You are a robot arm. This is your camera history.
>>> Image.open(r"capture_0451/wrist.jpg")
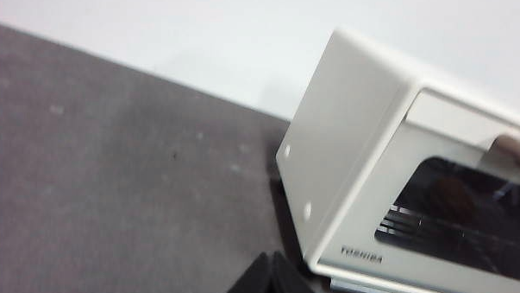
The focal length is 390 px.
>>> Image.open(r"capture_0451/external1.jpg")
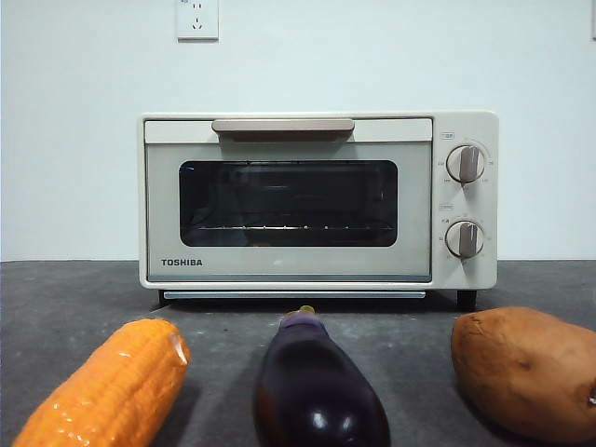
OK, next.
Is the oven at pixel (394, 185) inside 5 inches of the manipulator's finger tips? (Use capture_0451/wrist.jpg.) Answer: nope
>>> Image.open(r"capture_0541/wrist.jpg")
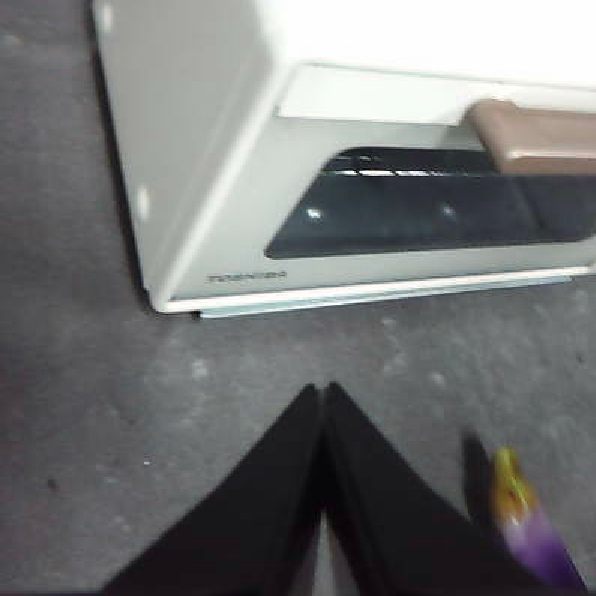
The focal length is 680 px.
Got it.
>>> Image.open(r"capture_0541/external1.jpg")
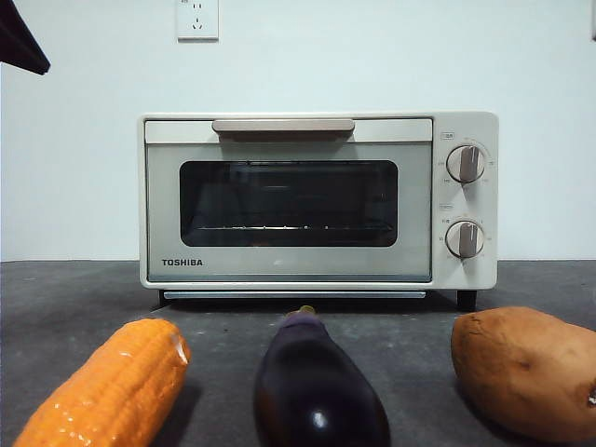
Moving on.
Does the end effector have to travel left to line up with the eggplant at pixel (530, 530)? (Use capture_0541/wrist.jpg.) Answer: nope
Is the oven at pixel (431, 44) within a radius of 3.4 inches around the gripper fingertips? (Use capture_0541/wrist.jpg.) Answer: nope
